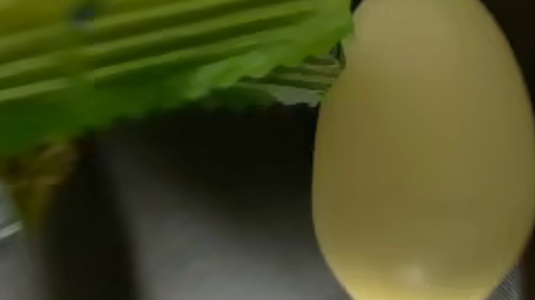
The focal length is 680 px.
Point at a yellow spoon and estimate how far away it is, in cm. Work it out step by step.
Position in the image: (426, 177)
Opposite edges: (326, 254), (519, 254)
Size in pixels = 519 - 326 = 193 px
Actual size ≈ 2.8 cm
Distance = focal length · actual size / size in pixels = 680 · 2.8 / 193 = 9.9 cm
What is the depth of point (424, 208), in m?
0.10
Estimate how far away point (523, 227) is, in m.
0.10
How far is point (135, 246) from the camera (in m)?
0.10
